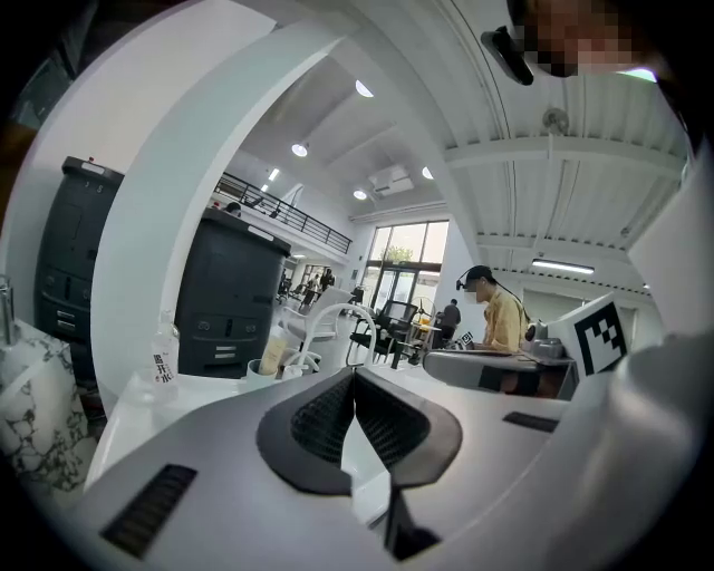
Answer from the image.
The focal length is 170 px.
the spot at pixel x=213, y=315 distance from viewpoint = 0.60 meters.
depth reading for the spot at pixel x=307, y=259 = 7.21 meters.
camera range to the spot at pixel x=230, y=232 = 0.60 meters.
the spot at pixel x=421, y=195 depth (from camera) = 5.26 meters.
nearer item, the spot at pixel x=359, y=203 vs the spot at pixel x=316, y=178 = The spot at pixel x=316, y=178.
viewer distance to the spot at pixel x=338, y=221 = 7.49 meters.
